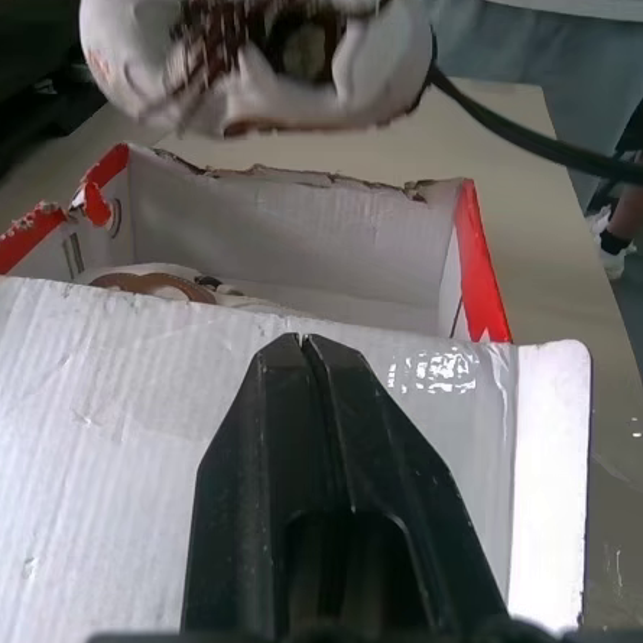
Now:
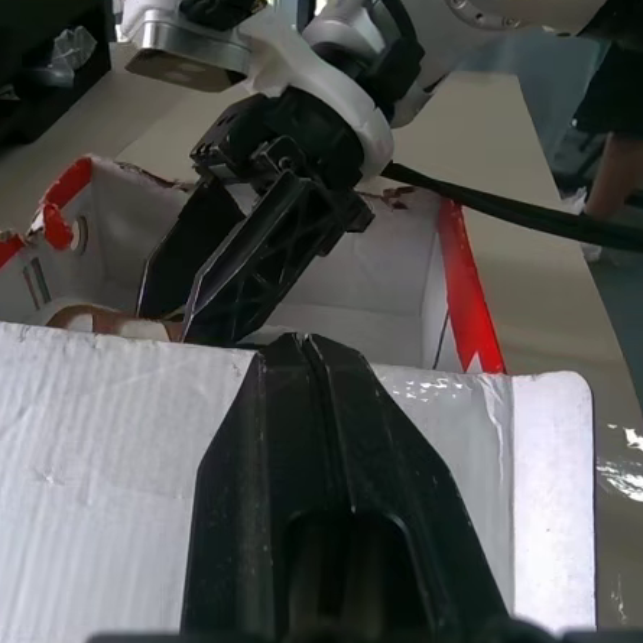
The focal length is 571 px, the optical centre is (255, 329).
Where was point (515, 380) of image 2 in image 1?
[520, 349]
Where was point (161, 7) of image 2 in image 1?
moved
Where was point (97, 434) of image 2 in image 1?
[132, 381]
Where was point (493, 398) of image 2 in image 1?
[499, 364]
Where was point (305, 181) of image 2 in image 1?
moved
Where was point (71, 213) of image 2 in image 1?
[108, 193]
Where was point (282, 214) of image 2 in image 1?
moved
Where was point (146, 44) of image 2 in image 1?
moved
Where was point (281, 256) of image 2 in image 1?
moved
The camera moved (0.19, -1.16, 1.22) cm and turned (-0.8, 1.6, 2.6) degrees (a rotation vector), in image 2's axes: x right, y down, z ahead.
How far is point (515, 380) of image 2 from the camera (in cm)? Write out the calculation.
Match in image 1: (520, 349)
Lens distortion: small
Without the rotation = (520, 349) rotated by (0.8, -1.6, -2.6) degrees = (501, 329)
Parallax in y = 329 - 380 = -51 px
Pixels from centre = 329 - 329 = 0 px
Depth = (focal length × move down - pixels from centre × move ahead) / parallax = (571 × (-1.16) - 0 × 1.22) / (-51) = (-662.36 - 0) / (-51) = -662.36 / (-51) = 13.0 cm
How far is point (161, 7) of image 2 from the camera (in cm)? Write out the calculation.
Match in image 1: it moved, so can't triangulate
Depth by eye ≈ 17.8 cm
